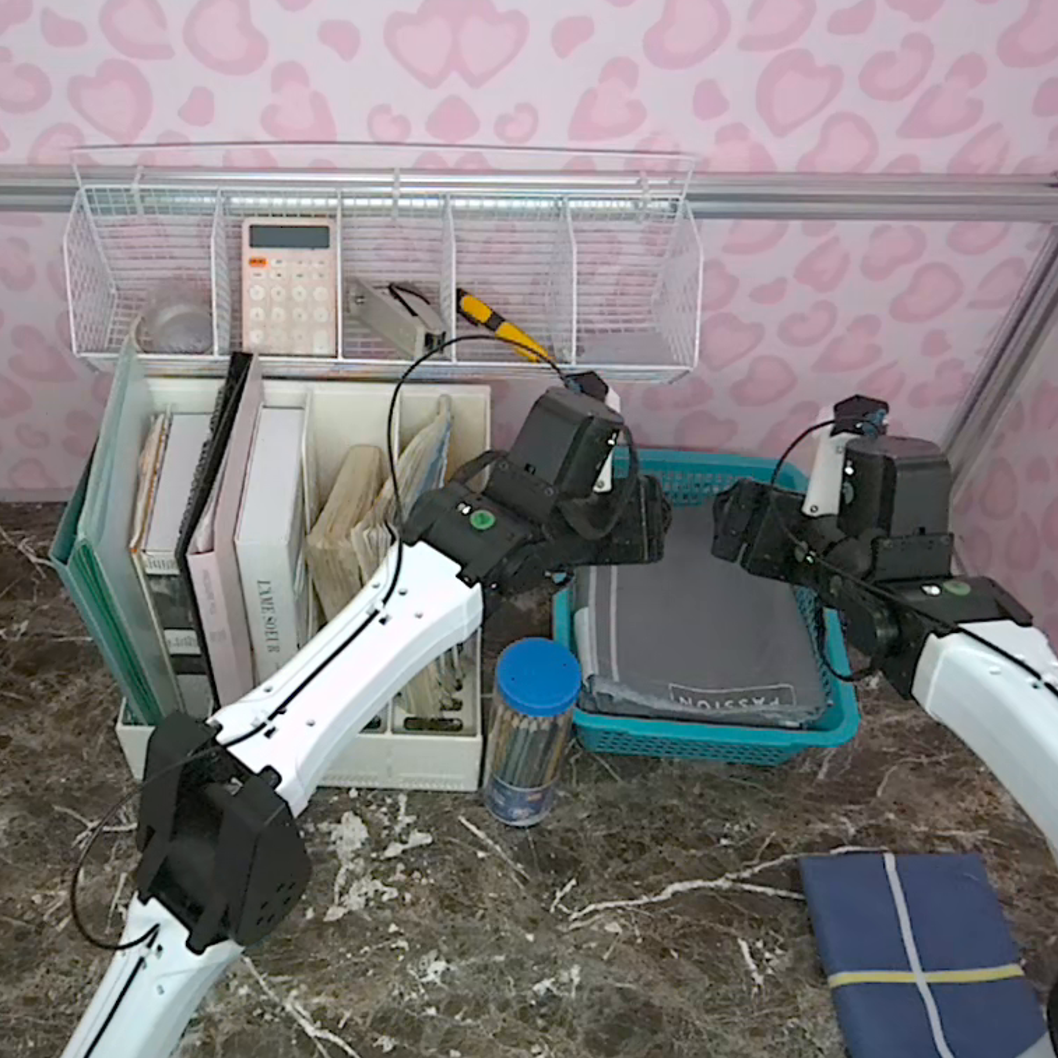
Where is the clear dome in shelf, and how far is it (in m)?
(185, 329), 0.999 m
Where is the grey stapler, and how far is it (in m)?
(397, 313), 1.009 m
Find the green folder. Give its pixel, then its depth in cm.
(106, 555), 77.6 cm
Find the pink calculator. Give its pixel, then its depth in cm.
(288, 263), 96.5 cm
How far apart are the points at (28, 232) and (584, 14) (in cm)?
54.7
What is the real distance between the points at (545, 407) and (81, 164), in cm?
53.6
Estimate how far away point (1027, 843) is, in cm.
94.8
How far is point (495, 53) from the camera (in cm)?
90.0
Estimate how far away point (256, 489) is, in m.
0.871
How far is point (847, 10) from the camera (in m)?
0.872
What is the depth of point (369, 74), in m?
0.913
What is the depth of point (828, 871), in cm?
92.9
